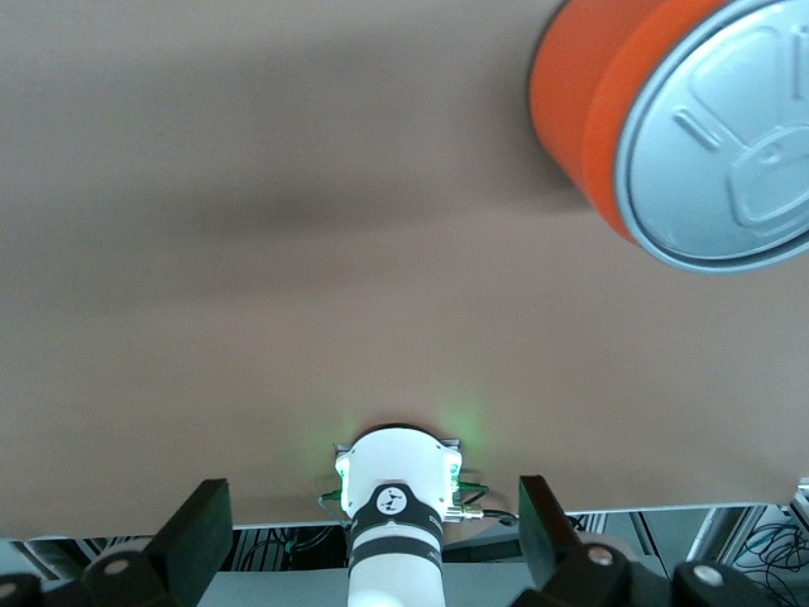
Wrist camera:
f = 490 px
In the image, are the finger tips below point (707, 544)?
Nope.

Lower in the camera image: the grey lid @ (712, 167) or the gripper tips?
The gripper tips.

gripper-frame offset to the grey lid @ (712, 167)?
Right by 185 mm, up by 124 mm, forward by 125 mm.

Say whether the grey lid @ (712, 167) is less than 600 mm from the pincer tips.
Yep.

